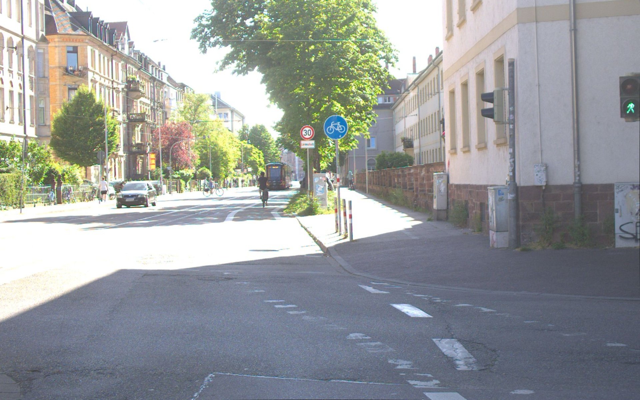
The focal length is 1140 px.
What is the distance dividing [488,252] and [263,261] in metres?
4.22

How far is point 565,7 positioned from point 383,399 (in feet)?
42.0

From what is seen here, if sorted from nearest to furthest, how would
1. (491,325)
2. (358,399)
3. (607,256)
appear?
(358,399) < (491,325) < (607,256)

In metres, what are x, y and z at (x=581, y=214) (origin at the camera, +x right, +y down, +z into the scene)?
(4.46, 0.31, 19.31)

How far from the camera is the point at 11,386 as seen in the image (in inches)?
327

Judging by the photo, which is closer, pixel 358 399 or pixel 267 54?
pixel 358 399

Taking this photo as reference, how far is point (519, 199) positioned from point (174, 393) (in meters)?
12.6

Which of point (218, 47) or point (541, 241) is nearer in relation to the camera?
point (541, 241)

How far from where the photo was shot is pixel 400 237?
25450 mm

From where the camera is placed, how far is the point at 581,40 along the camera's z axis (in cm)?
1920

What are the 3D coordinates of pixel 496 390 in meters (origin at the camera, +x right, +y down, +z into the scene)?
(1.31, 1.42, 8.42)

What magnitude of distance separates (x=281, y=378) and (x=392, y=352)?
4.61ft

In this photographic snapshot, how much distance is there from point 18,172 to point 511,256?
45.5m

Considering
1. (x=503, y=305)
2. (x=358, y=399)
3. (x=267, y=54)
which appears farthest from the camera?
(x=267, y=54)

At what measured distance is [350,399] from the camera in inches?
314

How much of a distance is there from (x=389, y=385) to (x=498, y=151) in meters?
15.5

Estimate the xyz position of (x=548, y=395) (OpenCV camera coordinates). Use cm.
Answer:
(165, 143, 820)

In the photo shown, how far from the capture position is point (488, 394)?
833 cm

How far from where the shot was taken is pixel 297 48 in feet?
161

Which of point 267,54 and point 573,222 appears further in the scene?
point 267,54

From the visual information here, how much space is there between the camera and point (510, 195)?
20165 millimetres

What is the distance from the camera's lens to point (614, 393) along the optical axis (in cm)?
828

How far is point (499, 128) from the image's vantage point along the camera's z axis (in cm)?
2338
